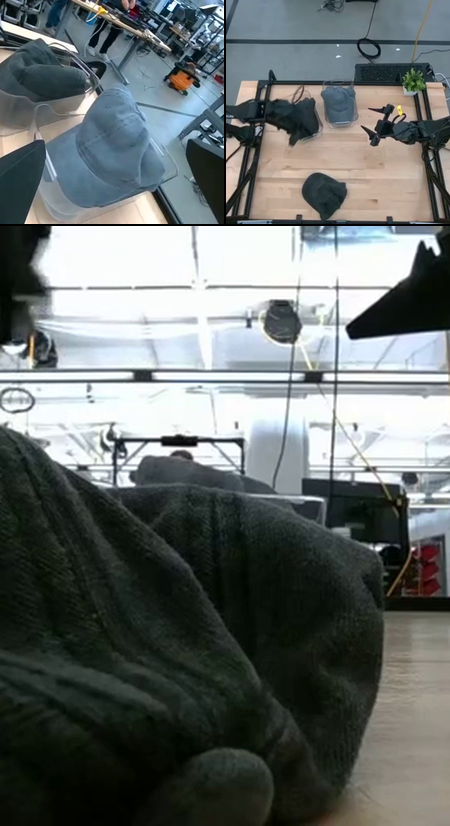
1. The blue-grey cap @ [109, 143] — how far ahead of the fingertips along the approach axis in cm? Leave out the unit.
17.1
